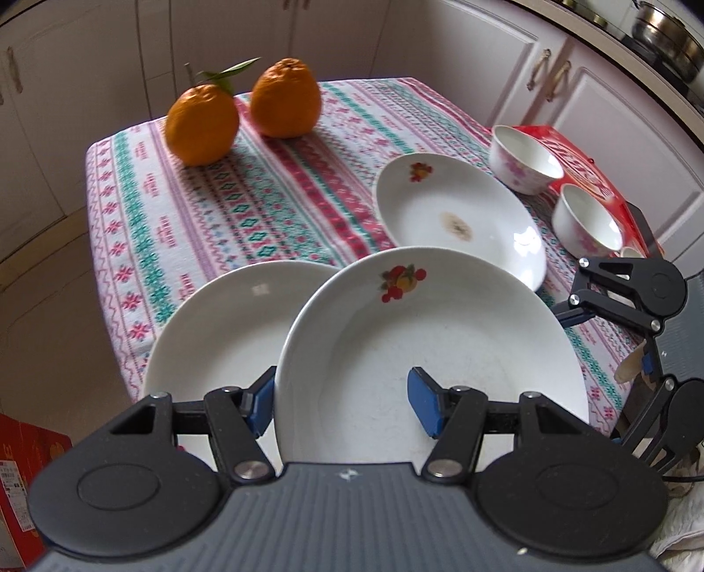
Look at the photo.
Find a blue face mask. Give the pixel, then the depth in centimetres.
I don't see the blue face mask anywhere in the frame.
